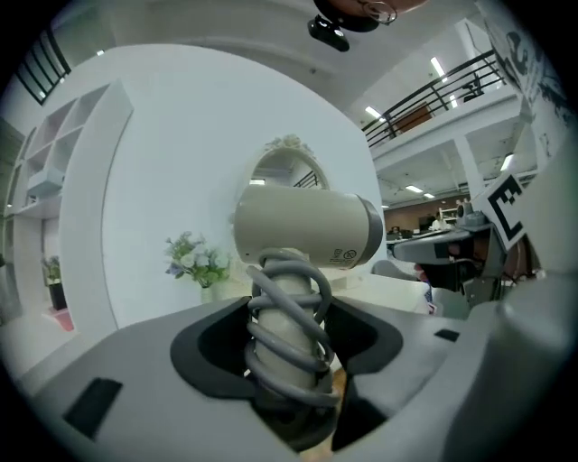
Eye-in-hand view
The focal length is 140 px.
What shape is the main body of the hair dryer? It is shaped like a cylinder.
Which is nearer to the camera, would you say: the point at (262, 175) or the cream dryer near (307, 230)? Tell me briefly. The cream dryer near (307, 230) is nearer.
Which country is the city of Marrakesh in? Morocco
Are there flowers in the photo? Yes, there is a bunch of pale flowers with green leaves.
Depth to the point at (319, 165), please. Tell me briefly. Approximately 0.739 m.
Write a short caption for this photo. A robot gripper holds a cream hair dryer with its grey cord coiled around the handle.
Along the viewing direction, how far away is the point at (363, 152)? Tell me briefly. About 1.048 m.
